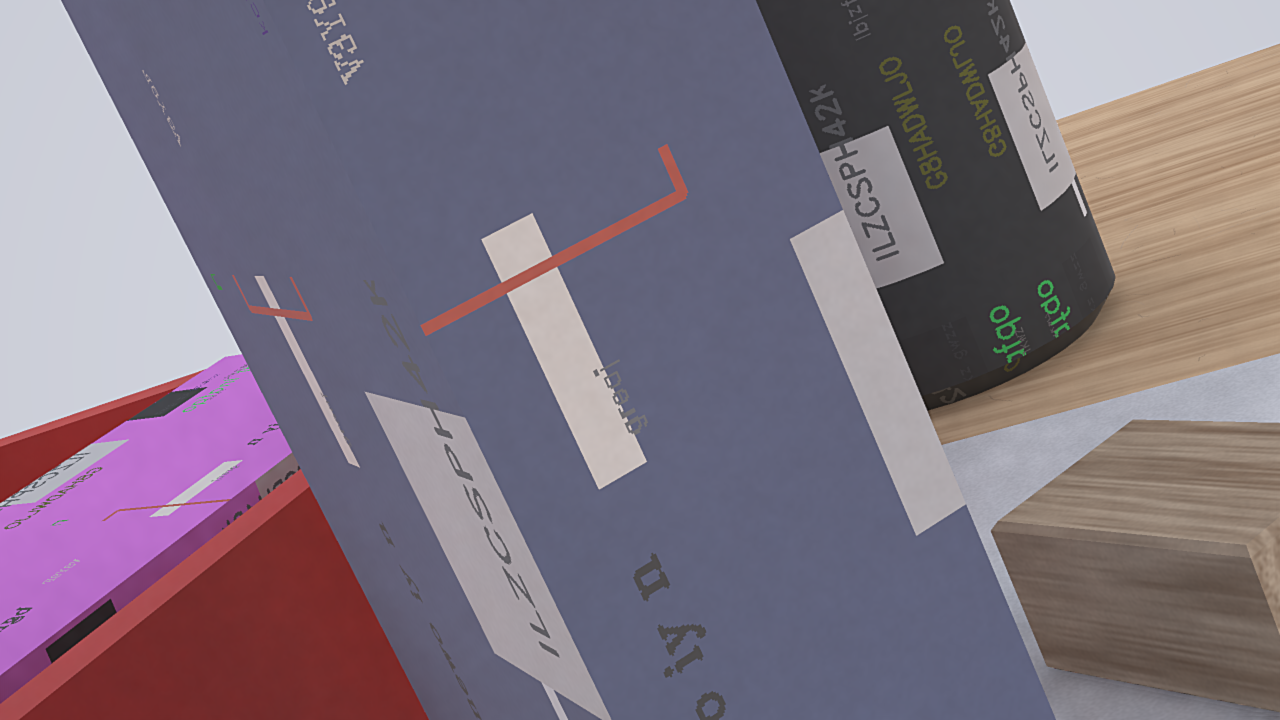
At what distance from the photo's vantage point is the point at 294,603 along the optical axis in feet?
0.892

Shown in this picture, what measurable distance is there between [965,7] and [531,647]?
0.905 feet

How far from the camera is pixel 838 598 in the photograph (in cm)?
16.1

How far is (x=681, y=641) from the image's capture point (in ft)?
0.508

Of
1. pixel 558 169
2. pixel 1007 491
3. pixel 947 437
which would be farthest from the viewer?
pixel 947 437

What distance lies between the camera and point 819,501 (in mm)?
160

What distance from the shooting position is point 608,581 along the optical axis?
5.97 inches

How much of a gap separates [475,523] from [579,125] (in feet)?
0.124

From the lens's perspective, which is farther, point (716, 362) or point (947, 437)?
point (947, 437)

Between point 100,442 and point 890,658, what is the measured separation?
0.792 ft

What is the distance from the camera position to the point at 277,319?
19.6 centimetres

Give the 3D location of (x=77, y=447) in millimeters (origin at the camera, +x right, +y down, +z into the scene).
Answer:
(-148, 23, 470)

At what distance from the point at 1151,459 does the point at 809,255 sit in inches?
5.35

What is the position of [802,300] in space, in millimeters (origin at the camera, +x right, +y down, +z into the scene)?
(14, -5, 158)

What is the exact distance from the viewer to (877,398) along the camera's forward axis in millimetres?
161

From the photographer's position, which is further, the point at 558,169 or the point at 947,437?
the point at 947,437

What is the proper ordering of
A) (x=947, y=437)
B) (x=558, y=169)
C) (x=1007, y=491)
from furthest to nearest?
(x=947, y=437)
(x=1007, y=491)
(x=558, y=169)

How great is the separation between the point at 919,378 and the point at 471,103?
0.287 m

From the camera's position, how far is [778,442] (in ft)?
0.517

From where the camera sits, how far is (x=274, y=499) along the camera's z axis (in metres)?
0.282

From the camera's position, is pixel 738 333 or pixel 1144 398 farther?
pixel 1144 398

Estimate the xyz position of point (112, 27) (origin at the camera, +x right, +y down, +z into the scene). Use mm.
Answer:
(-58, -37, 197)
